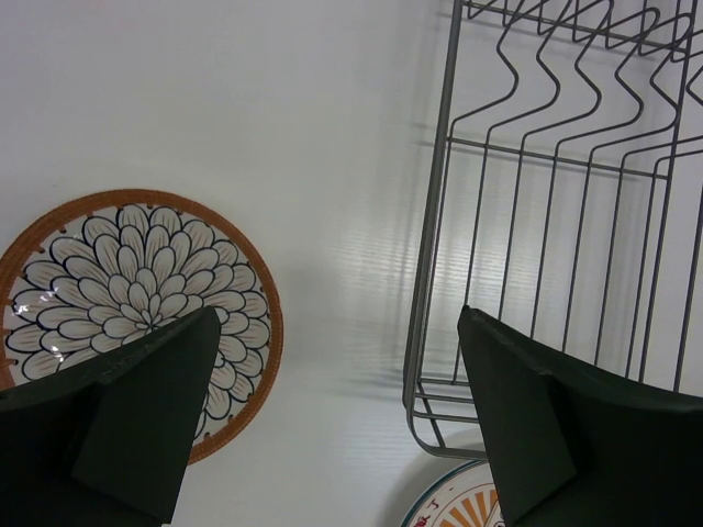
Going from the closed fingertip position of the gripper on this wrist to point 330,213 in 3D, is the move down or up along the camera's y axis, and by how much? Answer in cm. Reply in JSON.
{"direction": "up", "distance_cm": 5.9}

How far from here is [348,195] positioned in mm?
348

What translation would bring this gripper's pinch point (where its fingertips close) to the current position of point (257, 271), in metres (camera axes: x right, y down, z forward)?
(-0.065, -0.013, 0.166)

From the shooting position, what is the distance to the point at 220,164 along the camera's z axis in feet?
1.095

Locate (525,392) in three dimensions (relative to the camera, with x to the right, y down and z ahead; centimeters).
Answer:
(3.6, 2.7, 9.1)

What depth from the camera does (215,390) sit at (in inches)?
12.99

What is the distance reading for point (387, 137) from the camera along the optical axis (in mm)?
350

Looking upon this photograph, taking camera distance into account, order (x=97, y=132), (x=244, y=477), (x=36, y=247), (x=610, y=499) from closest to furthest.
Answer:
1. (x=610, y=499)
2. (x=36, y=247)
3. (x=97, y=132)
4. (x=244, y=477)

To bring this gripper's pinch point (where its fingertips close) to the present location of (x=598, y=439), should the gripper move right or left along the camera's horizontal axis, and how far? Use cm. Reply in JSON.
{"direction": "right", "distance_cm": 4.3}

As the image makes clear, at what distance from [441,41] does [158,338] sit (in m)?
0.341

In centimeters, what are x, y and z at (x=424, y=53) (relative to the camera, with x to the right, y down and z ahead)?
(5.7, -17.3, 35.3)

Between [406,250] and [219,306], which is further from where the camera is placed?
[406,250]

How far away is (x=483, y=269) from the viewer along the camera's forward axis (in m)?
0.365

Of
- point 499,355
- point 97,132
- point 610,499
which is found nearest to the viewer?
point 610,499

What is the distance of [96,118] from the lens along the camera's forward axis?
1.053 feet

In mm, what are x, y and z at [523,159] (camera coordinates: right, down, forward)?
(143, -89, 367)

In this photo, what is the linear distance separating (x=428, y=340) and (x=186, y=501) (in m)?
0.233

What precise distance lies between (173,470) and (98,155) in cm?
29.1

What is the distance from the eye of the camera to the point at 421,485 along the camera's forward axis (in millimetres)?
364

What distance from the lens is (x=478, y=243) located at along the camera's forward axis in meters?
0.364

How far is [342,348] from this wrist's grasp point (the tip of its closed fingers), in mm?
208

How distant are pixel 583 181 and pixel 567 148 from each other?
1.28 inches

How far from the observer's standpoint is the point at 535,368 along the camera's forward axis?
0.088 metres

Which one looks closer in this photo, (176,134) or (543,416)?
(543,416)

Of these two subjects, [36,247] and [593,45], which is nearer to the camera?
[36,247]

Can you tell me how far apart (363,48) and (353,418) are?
0.302 metres

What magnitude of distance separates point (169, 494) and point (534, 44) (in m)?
0.408
